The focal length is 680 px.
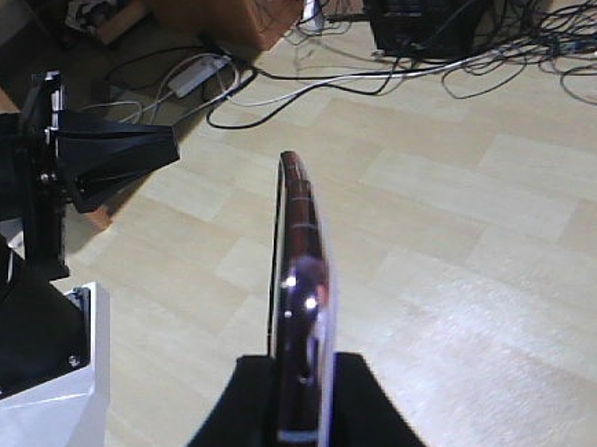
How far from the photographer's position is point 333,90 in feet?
6.305

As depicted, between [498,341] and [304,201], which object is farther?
[498,341]

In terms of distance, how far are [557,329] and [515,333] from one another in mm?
75

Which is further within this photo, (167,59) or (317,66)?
(167,59)

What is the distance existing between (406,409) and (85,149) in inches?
38.38

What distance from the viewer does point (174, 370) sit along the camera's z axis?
58.66 inches

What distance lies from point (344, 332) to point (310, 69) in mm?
918

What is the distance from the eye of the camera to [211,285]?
1.612m

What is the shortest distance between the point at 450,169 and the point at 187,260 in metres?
0.674

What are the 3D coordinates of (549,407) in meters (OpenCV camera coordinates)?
(0.433, 0.319, 1.172)

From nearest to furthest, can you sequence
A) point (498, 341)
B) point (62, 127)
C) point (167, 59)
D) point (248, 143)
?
point (62, 127), point (498, 341), point (248, 143), point (167, 59)

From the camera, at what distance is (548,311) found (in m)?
1.285

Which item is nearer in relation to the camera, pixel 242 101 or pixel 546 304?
pixel 546 304

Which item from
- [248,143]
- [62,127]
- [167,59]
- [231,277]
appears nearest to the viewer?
[62,127]

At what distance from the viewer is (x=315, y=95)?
193.2cm

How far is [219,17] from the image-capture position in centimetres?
215.9

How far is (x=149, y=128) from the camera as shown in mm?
443

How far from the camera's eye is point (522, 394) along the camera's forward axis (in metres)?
1.204

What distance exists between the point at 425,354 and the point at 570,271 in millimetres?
323

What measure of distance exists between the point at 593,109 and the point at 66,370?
1.404 m

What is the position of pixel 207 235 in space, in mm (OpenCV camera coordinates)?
(-231, 32, 1724)

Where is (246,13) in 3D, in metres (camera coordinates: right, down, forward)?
(-0.153, -0.629, 2.049)

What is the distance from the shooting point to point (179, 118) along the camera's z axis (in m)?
2.080
